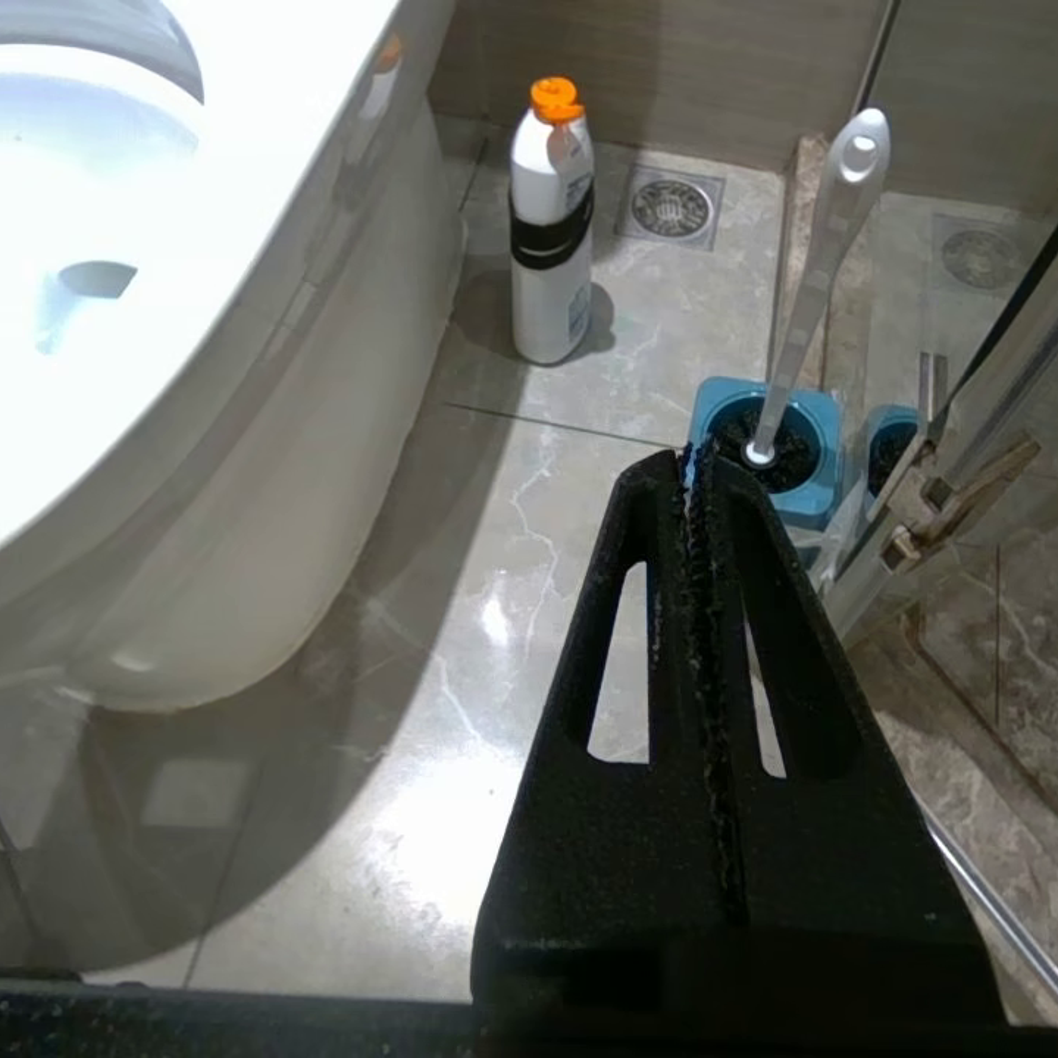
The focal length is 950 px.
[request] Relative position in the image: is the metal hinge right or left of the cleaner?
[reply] right
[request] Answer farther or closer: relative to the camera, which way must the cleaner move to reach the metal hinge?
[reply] closer
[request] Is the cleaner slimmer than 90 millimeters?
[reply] yes
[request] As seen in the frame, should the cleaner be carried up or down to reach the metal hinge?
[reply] down
